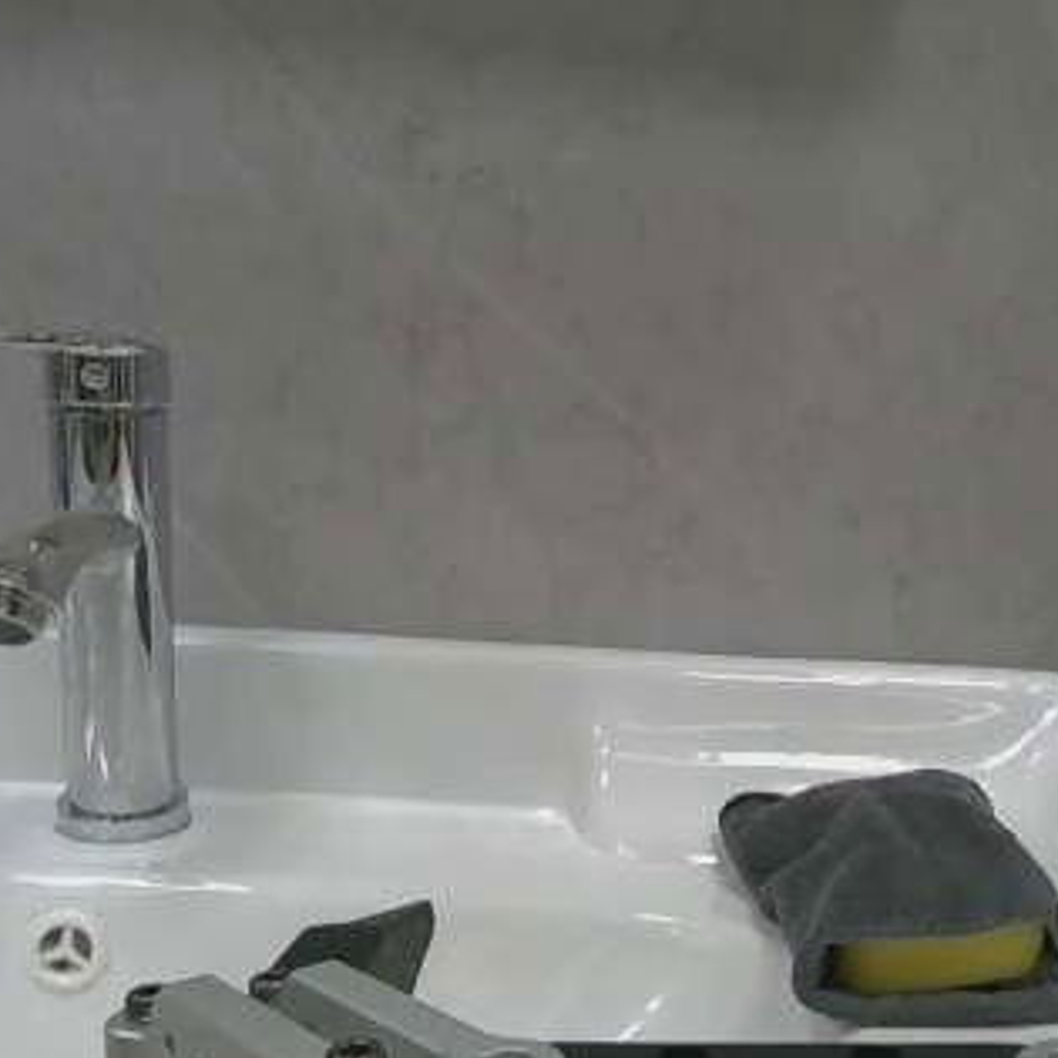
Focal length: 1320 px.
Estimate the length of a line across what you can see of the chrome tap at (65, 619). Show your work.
Real size ≈ 19.4 cm
Opposite edges: (51, 334), (77, 837)
Size in pixels = √((77 − 51)² + (837 − 334)²) = 504 px
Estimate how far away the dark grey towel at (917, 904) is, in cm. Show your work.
Real size ≈ 9.0 cm
Opposite edges: (780, 923), (1053, 886)
Size in pixels = √((1053 − 780)² + (923 − 886)²) = 275 px
Distance = focal length × real size / size in pixels = 1320 × 9.0 / 275 = 43.2 cm
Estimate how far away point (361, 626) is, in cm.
58.9
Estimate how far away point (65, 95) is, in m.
0.537
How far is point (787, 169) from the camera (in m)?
0.567
